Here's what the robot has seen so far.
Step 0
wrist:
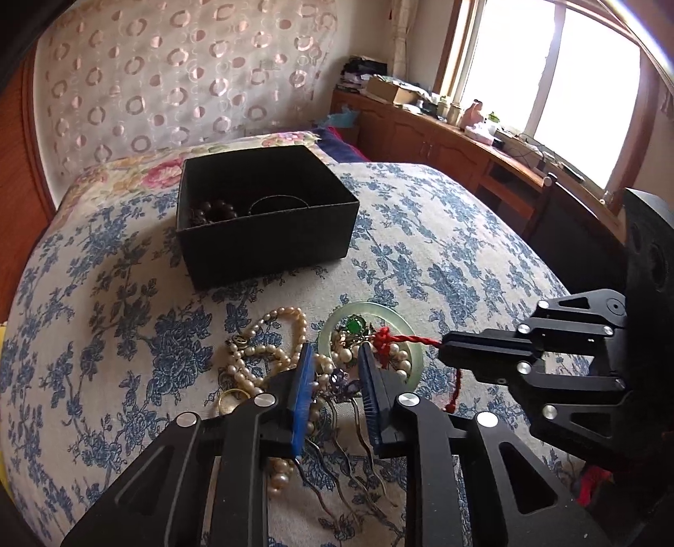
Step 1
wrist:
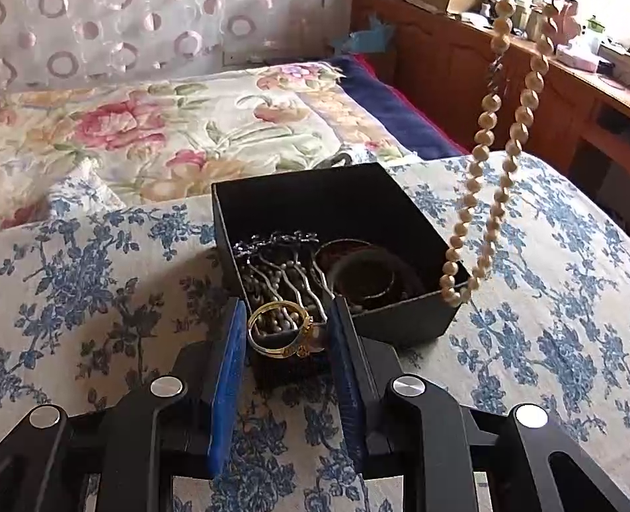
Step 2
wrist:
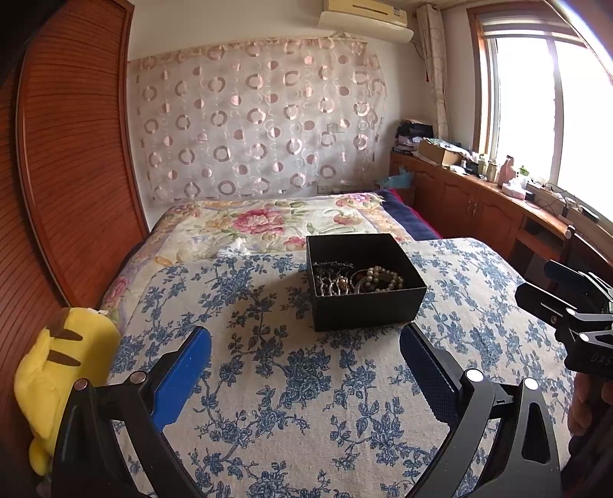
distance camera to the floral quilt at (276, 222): 1.18 metres
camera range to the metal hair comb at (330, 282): 0.31 metres
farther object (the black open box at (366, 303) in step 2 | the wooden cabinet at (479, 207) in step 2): The wooden cabinet
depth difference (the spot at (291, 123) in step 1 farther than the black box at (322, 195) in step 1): 0.77 metres
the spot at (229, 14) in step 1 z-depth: 1.76 metres
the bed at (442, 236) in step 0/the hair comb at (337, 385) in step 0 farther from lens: The bed
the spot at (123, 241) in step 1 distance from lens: 0.29 metres
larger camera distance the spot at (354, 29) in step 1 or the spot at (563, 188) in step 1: The spot at (354, 29) in step 1
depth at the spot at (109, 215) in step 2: 0.76 metres
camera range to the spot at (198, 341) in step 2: 0.09 metres
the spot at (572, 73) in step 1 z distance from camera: 1.07 metres
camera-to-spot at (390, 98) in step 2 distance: 1.77 metres
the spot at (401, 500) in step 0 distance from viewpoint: 0.10 metres
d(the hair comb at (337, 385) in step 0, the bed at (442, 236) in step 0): 0.22 metres
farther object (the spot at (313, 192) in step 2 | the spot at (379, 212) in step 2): The spot at (313, 192) in step 2
